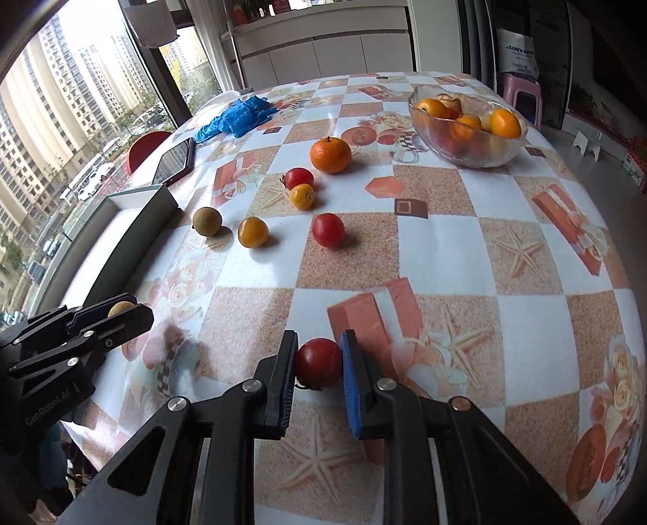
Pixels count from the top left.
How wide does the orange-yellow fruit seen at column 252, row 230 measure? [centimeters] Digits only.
2.3
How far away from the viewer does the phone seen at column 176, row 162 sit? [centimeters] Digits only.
32.7
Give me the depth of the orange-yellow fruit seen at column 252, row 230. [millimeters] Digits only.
171
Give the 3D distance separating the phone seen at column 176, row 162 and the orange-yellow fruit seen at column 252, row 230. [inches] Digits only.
11.2
